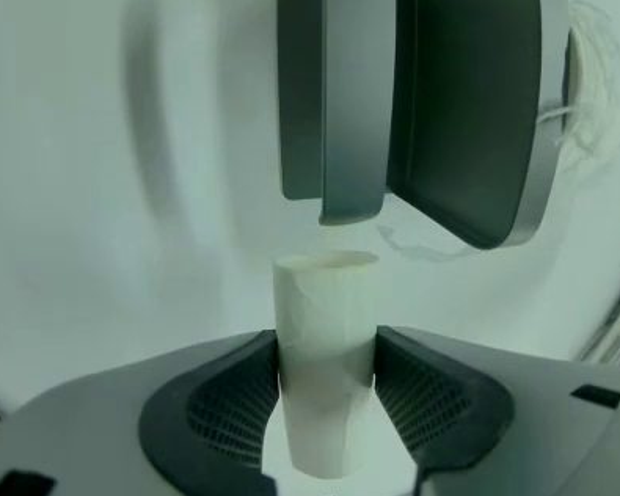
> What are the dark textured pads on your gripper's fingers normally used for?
Gripping objects without slipping
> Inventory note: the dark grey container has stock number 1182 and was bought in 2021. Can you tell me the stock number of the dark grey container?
Stock number 1182
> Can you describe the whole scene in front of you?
My gripper's two dark-padded fingers are on either side of a pale, tapered, cup-like object. Beyond it are dark grey containers on a pale surface, with a bundle of whitish strands near the upper right. The whole view has a greenish tint.
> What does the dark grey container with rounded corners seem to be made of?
It seems to be made of smooth plastic or coated metal.
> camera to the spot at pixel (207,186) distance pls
0.130 m
